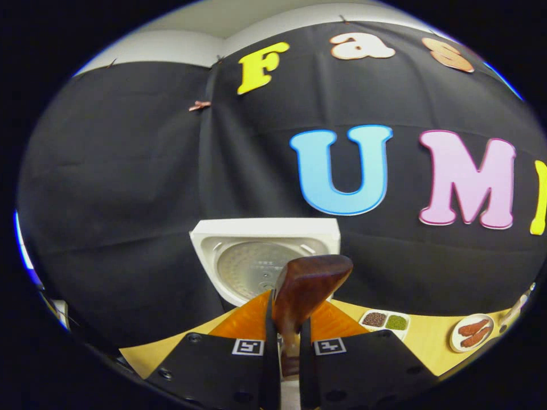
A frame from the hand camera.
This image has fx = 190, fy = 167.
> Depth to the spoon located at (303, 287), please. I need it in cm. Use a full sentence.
The camera sees the spoon located at (303, 287) at a depth of 7.0cm.
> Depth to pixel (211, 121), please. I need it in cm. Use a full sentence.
The camera sees pixel (211, 121) at a depth of 70.1cm.
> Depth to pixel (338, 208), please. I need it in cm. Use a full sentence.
The camera sees pixel (338, 208) at a depth of 52.6cm.
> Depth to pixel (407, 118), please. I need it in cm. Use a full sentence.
The camera sees pixel (407, 118) at a depth of 35.8cm.
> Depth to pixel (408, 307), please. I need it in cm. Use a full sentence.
The camera sees pixel (408, 307) at a depth of 41.9cm.
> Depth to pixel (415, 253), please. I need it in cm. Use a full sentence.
The camera sees pixel (415, 253) at a depth of 41.1cm.
